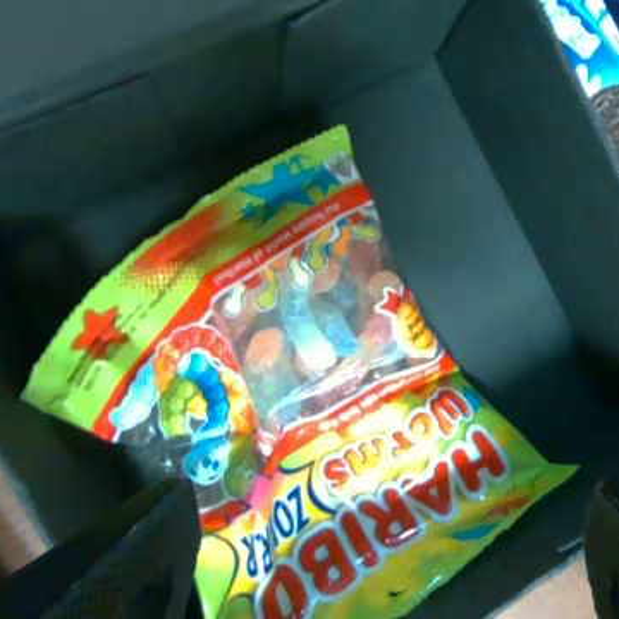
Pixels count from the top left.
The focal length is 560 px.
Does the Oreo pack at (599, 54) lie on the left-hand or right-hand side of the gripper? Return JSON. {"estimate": "right"}
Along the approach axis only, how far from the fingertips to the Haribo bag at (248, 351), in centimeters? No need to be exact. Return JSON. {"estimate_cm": 10}
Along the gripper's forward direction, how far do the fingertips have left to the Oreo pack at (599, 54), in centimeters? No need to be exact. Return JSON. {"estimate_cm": 18}
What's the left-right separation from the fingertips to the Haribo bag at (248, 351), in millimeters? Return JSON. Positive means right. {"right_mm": -49}
